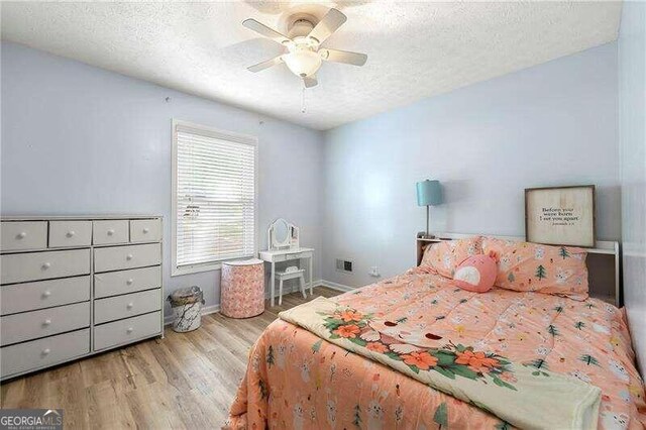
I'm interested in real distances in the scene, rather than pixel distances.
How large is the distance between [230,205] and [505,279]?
3008 mm

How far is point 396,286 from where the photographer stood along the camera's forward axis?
7.35 feet

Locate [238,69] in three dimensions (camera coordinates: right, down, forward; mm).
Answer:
(-786, -1361, 2572)

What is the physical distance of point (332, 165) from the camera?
4.45 meters

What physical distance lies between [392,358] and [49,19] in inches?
120

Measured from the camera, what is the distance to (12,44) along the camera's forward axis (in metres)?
2.19

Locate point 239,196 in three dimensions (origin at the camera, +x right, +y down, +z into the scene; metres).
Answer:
(-1.08, -0.24, 3.58)

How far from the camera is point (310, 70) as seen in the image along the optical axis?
1.97 metres

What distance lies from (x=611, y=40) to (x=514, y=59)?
646 mm

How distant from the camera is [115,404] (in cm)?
173

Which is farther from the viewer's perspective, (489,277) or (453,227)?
(453,227)

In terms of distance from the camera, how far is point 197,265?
3.19 meters

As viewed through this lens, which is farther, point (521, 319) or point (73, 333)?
point (73, 333)

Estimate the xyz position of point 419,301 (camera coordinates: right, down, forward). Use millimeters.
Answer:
(672, 602, 1922)

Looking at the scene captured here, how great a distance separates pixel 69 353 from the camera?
2123 millimetres

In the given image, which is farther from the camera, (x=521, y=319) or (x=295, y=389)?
(x=521, y=319)

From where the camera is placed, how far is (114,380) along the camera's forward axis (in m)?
1.97

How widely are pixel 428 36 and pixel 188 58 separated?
1.99 meters

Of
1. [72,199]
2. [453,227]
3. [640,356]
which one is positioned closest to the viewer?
[640,356]

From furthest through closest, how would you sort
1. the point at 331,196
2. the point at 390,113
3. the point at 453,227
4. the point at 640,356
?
the point at 331,196, the point at 390,113, the point at 453,227, the point at 640,356

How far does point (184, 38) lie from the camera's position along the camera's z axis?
6.96 ft

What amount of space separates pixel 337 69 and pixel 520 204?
2160mm

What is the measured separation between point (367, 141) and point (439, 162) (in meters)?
1.11
